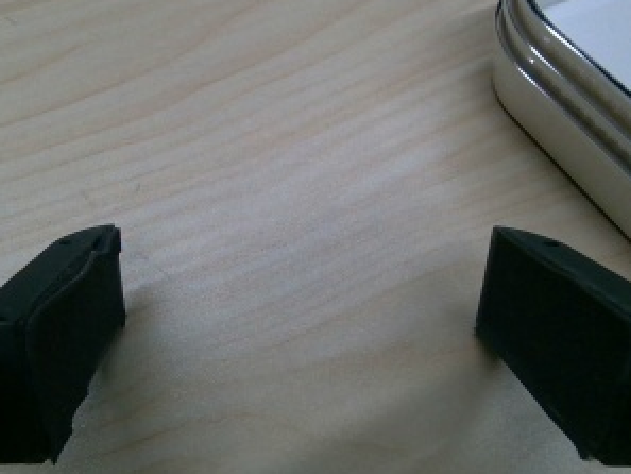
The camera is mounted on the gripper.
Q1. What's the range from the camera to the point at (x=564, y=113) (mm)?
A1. 112 mm

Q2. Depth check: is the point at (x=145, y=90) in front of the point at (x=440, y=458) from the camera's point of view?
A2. No

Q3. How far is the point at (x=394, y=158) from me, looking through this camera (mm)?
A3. 127 mm

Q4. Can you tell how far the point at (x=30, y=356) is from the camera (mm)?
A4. 59 mm

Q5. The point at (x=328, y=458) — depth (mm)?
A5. 91 mm

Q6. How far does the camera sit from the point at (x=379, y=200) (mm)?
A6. 120 mm

